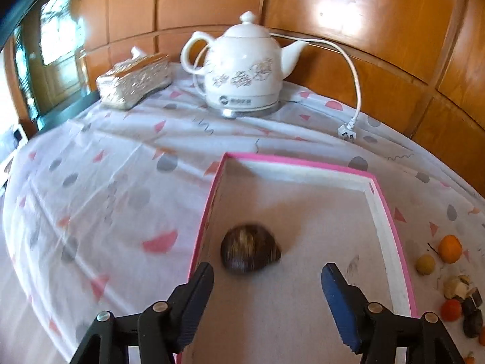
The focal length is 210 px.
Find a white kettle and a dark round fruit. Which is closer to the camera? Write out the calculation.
White kettle: at (245, 70), depth ≈ 26.8 cm
Dark round fruit: at (248, 247), depth ≈ 15.7 cm
Depths: 15.7 < 26.8
Closer to the camera: dark round fruit
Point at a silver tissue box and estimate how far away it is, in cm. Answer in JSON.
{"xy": [133, 79], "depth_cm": 31.2}
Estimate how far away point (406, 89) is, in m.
0.291
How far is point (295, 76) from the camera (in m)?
0.381
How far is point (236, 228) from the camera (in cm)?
16.8
